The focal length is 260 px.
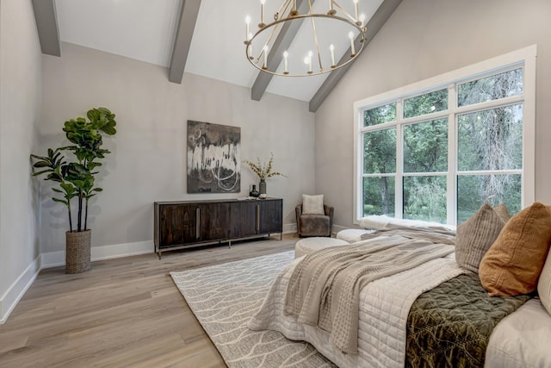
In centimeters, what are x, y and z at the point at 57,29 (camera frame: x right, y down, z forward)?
(-283, -200, 332)

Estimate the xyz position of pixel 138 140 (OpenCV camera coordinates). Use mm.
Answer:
(-2206, -691, 4105)

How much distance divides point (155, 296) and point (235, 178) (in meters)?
2.73

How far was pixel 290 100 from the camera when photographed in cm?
577

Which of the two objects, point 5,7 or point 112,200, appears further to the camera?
point 112,200

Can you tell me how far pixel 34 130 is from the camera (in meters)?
3.15

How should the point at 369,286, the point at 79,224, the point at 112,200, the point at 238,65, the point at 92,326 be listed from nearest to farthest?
the point at 369,286 → the point at 92,326 → the point at 79,224 → the point at 112,200 → the point at 238,65

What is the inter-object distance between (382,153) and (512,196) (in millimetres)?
2006

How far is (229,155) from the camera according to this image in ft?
16.1

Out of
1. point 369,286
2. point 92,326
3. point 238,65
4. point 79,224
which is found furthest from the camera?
point 238,65

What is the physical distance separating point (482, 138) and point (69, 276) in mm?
5719

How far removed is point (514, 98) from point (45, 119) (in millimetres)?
6137

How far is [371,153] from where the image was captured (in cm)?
504

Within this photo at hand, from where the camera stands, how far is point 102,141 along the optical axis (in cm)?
363

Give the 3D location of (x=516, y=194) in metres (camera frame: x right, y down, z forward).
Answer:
(3.06, 0.13, 3.24)

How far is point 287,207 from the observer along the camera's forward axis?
577 cm

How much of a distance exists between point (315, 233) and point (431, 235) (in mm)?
2695

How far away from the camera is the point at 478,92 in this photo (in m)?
3.58

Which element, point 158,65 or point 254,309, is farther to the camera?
point 158,65

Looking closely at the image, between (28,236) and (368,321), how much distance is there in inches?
145

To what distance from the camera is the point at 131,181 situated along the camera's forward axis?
13.3ft

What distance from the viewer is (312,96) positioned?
594 cm

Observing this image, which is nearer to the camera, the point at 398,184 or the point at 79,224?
the point at 79,224
